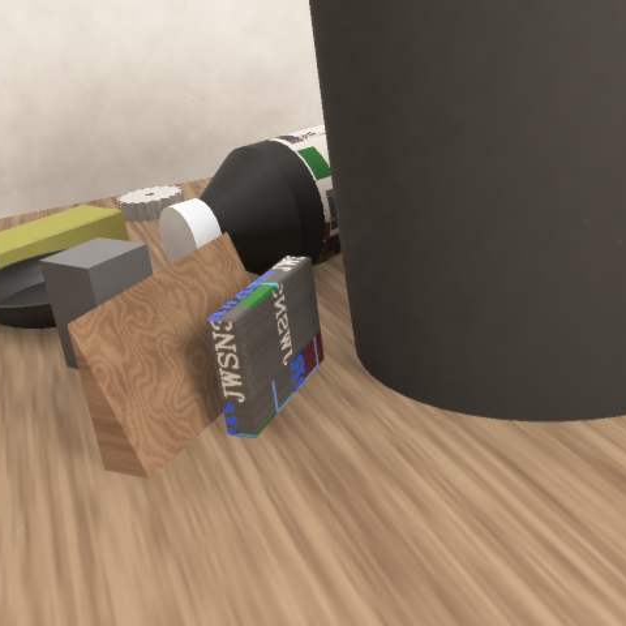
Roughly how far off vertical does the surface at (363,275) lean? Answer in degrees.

1 deg.

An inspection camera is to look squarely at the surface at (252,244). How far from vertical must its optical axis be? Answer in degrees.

75 deg.

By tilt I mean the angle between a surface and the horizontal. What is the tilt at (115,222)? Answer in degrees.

89 deg.

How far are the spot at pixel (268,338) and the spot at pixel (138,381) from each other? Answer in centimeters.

4.1 cm.

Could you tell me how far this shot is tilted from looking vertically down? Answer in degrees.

68 deg.

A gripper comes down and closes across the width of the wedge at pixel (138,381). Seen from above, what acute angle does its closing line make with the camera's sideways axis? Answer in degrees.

30 deg.

